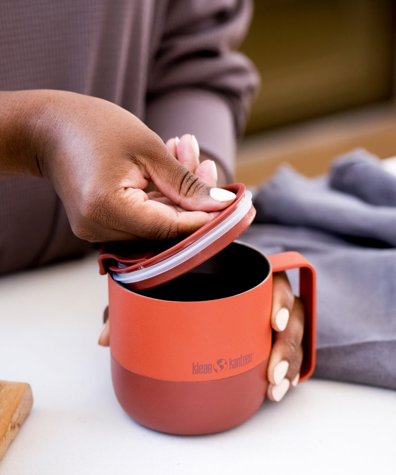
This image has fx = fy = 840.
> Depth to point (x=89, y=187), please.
17.1 in
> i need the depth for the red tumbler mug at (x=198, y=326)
17.3 in
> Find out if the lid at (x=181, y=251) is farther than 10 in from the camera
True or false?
true
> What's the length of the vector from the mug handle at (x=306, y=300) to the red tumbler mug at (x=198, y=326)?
3.8 in
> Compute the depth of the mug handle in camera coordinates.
20.1 in
